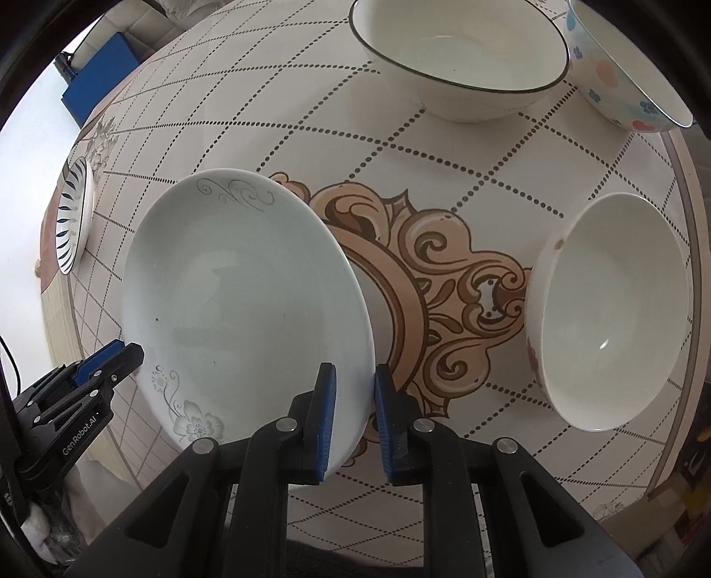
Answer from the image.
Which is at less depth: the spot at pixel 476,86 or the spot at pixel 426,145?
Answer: The spot at pixel 476,86.
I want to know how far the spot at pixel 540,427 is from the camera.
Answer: 0.142m.
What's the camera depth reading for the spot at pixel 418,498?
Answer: 0.171m.
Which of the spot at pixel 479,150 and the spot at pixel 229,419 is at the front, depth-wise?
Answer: The spot at pixel 479,150.
